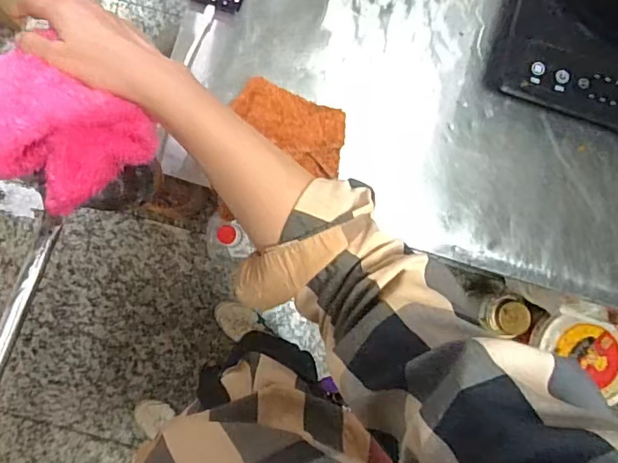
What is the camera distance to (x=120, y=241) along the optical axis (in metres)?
1.346

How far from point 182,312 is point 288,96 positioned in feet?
2.902

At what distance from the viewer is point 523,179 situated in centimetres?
70.5

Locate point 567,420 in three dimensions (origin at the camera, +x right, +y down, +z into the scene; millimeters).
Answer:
(100, 73, 212)

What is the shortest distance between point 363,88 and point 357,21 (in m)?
0.091

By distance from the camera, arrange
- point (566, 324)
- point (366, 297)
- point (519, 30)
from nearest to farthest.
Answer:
point (366, 297) < point (519, 30) < point (566, 324)

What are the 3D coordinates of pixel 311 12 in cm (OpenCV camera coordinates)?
(0.1, -29.7, 66.6)

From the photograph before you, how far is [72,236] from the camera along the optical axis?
1319mm

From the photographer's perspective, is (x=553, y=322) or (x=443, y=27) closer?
(x=443, y=27)

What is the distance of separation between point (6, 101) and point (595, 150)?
0.725 metres

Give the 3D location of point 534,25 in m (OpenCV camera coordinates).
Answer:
(0.290, -0.270, 0.672)

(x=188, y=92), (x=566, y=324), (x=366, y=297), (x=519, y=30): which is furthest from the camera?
(x=566, y=324)

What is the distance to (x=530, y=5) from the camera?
679mm

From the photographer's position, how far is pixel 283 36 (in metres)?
0.661

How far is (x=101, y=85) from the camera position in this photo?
367 millimetres

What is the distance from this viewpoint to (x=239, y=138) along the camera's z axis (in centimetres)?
37.5

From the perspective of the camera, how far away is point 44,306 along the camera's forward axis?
1.297 meters

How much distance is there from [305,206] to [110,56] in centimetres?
18.9

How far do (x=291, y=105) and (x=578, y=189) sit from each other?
0.405m

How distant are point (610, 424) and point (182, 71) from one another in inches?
13.41

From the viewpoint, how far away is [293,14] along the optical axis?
0.663 metres

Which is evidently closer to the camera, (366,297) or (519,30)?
(366,297)

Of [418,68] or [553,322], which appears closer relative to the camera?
[418,68]
